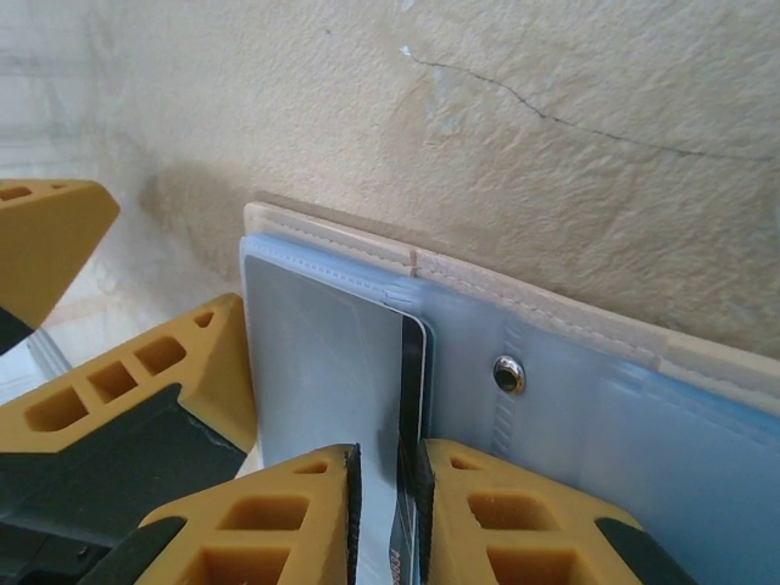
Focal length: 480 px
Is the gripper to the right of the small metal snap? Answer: No.
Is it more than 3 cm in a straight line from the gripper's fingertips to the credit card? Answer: No.
